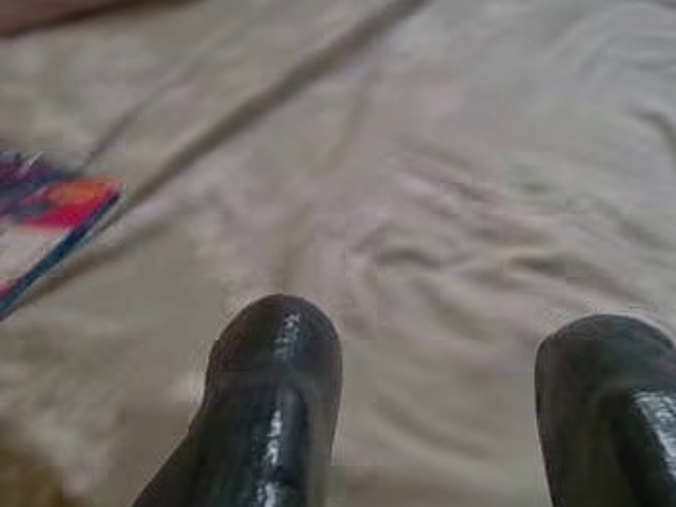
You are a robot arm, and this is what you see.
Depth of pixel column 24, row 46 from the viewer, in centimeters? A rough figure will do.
Around 70 centimeters.
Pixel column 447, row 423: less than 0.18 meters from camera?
No.
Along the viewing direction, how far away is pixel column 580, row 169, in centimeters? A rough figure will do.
Around 62 centimeters.
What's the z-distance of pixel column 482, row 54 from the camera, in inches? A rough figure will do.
Around 29 inches.
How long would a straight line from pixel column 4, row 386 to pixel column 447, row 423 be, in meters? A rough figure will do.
Around 0.26 meters.
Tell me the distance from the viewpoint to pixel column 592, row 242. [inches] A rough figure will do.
Around 22 inches.
